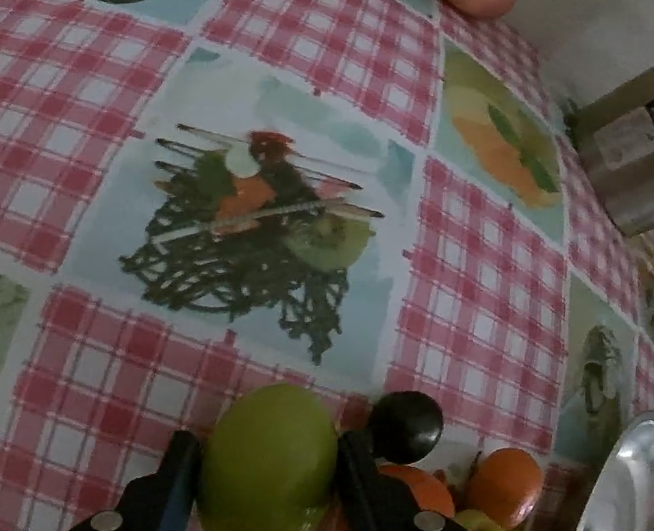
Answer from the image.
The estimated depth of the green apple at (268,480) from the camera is nine centimetres.
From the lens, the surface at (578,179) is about twenty-nine centimetres away.
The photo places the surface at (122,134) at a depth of fourteen centimetres.
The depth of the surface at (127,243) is thirteen centimetres.
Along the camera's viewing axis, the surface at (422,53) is twenty-three centimetres out.
